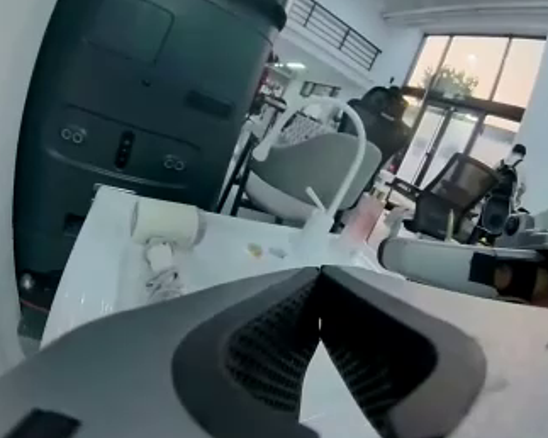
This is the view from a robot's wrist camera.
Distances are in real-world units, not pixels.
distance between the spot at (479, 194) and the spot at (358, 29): 6.5m
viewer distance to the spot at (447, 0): 3.5m
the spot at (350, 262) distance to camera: 0.7m
